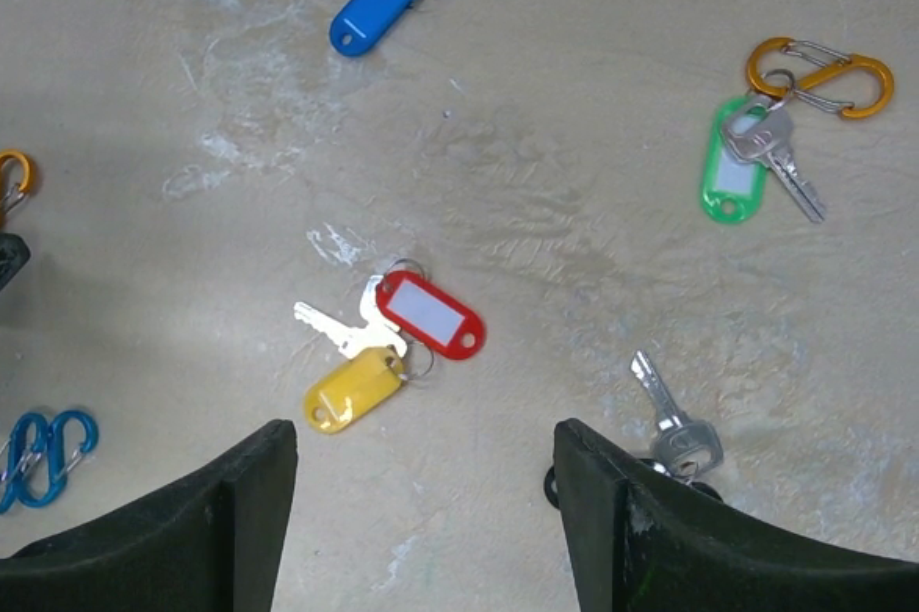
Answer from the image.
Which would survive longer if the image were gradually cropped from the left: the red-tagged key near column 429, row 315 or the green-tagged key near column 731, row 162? the green-tagged key
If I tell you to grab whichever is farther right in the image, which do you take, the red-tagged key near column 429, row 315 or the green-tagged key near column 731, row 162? the green-tagged key
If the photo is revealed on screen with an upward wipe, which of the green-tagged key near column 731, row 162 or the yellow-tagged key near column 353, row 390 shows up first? the yellow-tagged key
